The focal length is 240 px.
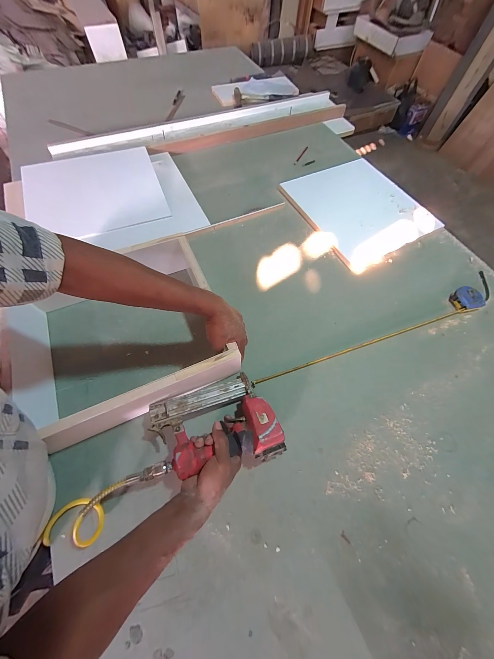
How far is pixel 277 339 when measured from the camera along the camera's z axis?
595 millimetres

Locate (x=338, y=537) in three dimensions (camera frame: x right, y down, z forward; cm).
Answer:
(16.1, 36.7, 41.7)

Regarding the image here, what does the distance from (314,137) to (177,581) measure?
1.45m

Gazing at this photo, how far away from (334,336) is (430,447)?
29.8 centimetres

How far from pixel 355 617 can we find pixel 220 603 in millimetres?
216

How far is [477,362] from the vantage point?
0.58 metres

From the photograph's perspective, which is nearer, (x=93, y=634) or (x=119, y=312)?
(x=93, y=634)

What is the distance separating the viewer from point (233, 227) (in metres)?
0.74

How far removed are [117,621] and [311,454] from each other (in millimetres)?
355

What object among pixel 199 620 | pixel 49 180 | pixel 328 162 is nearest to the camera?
pixel 199 620

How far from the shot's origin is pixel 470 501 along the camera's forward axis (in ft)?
1.49

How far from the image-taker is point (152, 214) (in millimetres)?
736

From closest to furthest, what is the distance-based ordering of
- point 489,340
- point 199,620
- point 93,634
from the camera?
1. point 93,634
2. point 199,620
3. point 489,340

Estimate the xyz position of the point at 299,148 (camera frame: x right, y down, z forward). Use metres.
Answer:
(0.214, -0.739, 0.965)

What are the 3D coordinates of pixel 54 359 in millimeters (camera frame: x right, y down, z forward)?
(-437, 68, 535)

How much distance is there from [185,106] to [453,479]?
5.629 ft

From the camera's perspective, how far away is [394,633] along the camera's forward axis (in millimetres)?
368

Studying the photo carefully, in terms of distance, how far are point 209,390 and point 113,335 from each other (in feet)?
0.97

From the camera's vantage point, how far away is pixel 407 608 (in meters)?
0.38

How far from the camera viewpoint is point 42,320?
568 mm

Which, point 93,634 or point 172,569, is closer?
point 93,634

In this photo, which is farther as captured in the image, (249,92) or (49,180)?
(249,92)

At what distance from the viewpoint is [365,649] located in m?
0.36
